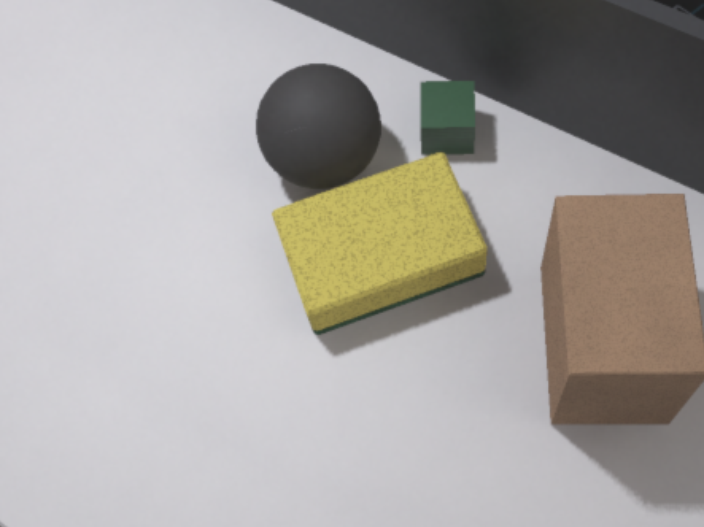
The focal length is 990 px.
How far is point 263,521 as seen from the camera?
1.568ft

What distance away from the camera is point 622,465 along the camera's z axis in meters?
0.472

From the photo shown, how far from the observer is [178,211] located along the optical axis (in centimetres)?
54.8

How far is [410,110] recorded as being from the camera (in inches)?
22.08

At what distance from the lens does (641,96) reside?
0.480 meters

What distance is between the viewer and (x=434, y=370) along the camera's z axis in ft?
1.638

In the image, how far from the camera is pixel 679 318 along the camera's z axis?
1.348 ft

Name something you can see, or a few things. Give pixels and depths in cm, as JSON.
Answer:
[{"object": "sponge", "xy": [380, 243], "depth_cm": 49.4}, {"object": "ball", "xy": [318, 126], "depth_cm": 49.0}]

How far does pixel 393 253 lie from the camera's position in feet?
1.611
